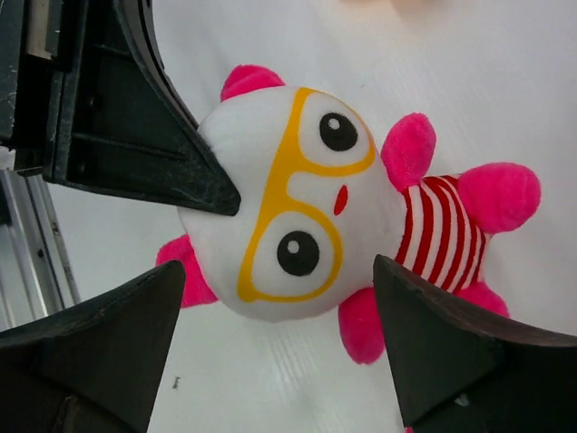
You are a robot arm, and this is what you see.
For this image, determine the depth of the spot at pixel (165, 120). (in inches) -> I'd estimate 6 in.
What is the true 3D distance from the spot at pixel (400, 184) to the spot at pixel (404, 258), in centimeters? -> Around 4 cm.
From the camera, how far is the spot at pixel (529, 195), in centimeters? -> Somewhere near 18 cm.
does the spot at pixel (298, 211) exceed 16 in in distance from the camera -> no
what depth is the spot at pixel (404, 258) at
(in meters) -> 0.19 m.
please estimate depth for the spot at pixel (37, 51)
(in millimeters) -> It's about 136 mm away.
